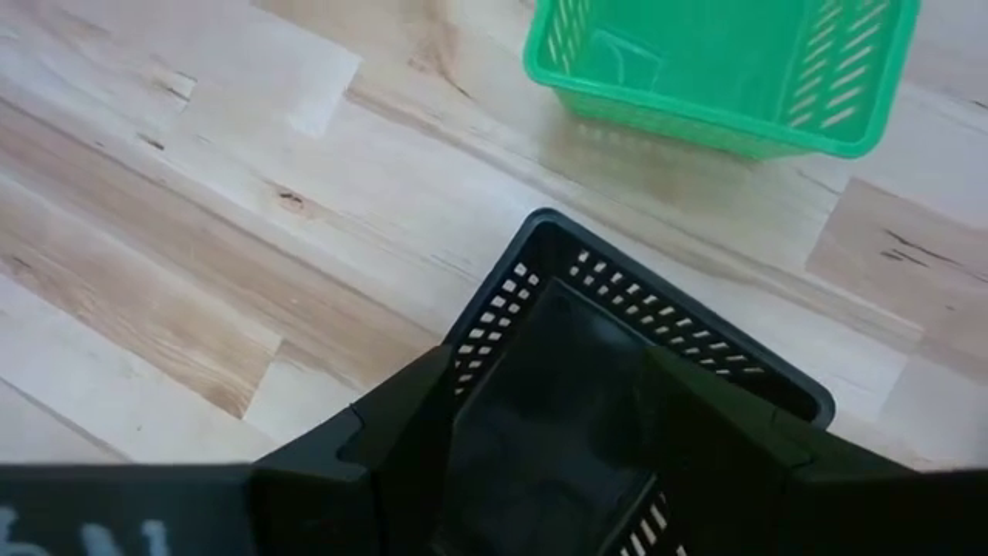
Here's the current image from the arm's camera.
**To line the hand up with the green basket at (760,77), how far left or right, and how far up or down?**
Jog 0.100 m right and 0.062 m up.

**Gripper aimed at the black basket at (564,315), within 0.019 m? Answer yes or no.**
No.

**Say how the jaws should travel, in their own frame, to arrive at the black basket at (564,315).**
Move the gripper 0.017 m right, 0.033 m down and 0.100 m forward.

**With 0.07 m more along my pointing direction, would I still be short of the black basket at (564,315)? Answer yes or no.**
Yes.

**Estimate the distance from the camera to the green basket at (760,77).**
About 0.212 m.

